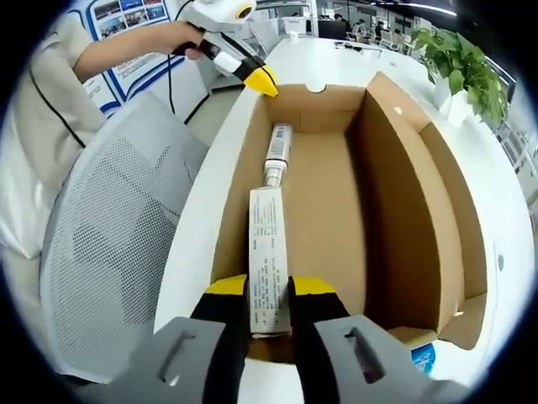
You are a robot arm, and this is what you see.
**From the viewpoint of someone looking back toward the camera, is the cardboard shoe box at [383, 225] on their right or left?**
left

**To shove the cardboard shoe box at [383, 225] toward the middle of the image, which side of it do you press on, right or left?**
right

